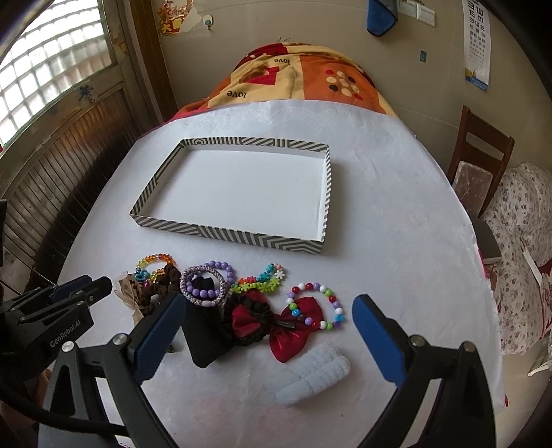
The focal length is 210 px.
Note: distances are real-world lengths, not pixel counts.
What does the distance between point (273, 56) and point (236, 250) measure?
682mm

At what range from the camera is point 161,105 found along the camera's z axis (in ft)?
2.242

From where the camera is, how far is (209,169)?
41.2cm

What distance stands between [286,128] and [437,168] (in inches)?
15.68

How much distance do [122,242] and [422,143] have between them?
3.799 ft

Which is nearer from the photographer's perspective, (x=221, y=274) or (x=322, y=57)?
(x=221, y=274)

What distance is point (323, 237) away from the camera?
0.272 metres

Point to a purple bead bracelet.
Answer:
(207, 288)

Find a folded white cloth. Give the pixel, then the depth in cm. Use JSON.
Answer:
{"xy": [316, 376], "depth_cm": 17.2}

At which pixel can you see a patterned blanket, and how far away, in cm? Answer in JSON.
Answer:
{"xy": [304, 79], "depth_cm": 48.8}

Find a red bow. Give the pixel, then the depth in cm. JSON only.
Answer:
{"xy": [297, 331], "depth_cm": 22.1}

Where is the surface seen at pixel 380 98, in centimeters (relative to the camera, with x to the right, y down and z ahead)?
(35.1, -42.3, 48.0)

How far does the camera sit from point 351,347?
21.4 cm

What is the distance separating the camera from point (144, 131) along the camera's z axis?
66.3 cm

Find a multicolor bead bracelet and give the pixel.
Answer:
(317,303)

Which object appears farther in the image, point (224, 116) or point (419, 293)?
point (224, 116)

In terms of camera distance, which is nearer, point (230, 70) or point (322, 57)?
point (322, 57)

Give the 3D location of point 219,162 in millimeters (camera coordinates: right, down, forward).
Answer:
(-98, -154, 420)

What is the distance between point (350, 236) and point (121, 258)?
38.5 cm

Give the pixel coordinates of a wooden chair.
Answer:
[481, 163]

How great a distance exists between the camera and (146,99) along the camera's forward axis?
0.611 m

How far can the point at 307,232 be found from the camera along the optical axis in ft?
1.019

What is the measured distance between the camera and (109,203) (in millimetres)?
392
